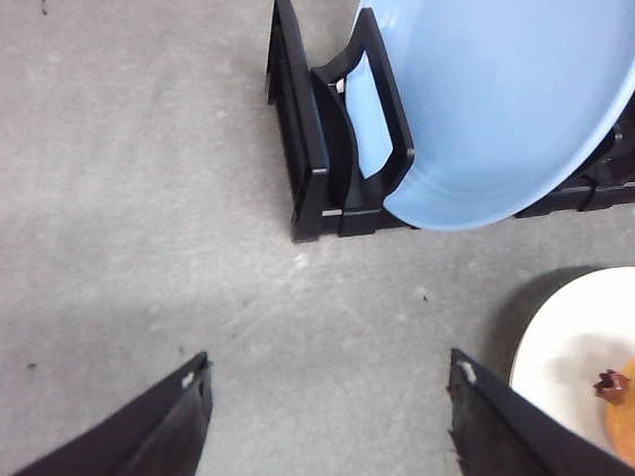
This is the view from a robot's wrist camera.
Camera distance of pixel (68, 391)? No need to be exact. Answer in a sentence. -> Seen from the camera, pixel (68, 391) lies at a depth of 265 mm.
Please report the distance between the lens and pixel (231, 258). No need to be exact. Answer in a sentence. -> Pixel (231, 258) appears at a camera distance of 311 mm.
Who is nearer to the camera, pixel (65, 181) or pixel (521, 154)? Answer in a sentence. -> Measured from the camera, the closer of pixel (65, 181) and pixel (521, 154) is pixel (521, 154).
